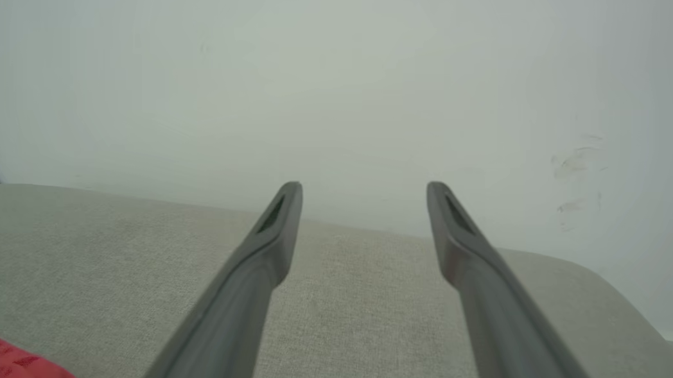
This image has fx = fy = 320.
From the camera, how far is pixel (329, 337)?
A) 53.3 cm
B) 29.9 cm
B)
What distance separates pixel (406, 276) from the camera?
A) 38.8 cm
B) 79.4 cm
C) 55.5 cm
A)
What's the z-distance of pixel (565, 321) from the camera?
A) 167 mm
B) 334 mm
B)
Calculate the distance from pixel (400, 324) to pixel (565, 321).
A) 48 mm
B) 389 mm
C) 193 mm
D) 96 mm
C)
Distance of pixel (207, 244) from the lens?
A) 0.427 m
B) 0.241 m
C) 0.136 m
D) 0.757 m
A)
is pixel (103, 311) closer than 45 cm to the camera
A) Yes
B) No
A)
